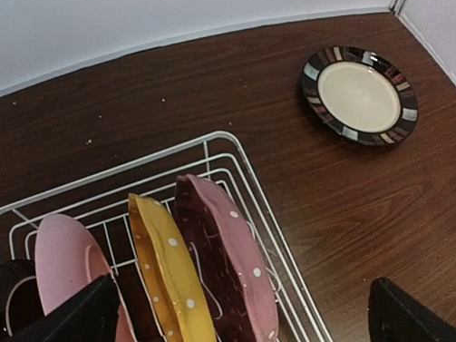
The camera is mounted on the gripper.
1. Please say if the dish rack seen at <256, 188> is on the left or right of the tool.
right
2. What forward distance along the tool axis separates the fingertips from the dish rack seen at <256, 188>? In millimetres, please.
296
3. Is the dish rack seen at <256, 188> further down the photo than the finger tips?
no
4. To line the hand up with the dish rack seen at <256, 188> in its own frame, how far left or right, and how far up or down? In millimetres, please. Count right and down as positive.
18, 148
